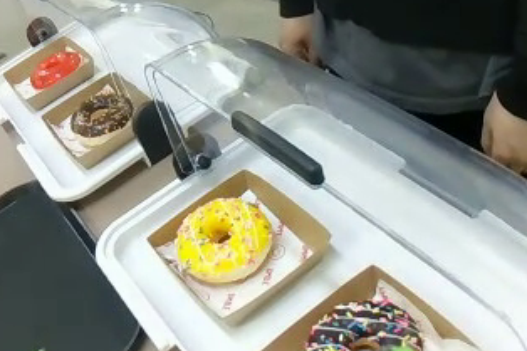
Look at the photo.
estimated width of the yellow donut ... 0.09 m
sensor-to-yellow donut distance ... 0.58 m
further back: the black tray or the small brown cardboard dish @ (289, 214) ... the black tray
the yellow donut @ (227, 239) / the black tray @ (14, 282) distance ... 0.26 m
